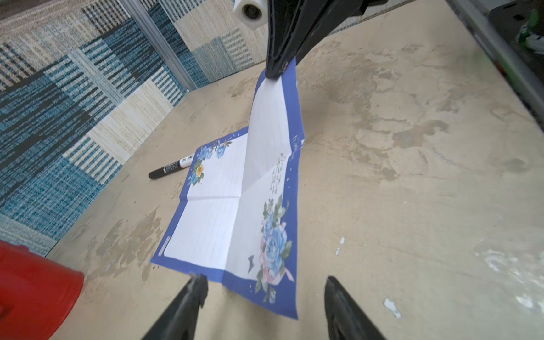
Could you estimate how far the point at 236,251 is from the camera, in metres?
Roughly 0.198 m
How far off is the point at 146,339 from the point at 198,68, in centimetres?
Roughly 77.5 cm
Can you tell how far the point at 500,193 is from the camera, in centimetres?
Roughly 15.7 cm
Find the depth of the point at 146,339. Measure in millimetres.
Roughly 62 mm
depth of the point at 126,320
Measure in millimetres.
Roughly 220 mm
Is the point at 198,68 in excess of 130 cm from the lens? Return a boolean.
False
